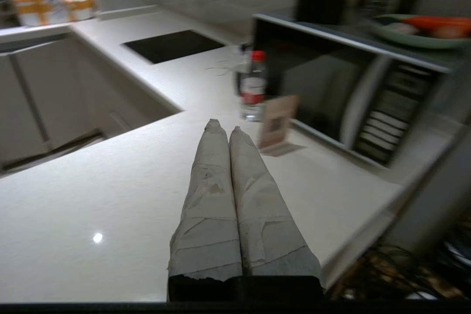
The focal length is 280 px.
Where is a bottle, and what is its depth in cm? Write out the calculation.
Pixel: (253, 80)
Opposite edges: (251, 120), (255, 50)
Size in the image = √((255 − 251)² + (120 − 50)²) = 70 px
Real size ≈ 19.6 cm
Depth = focal length × real size / size in the image = 280 × 19.6 / 70 = 78.4 cm
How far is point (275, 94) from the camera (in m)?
0.834
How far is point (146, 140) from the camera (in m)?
0.757
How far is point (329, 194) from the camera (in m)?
0.639
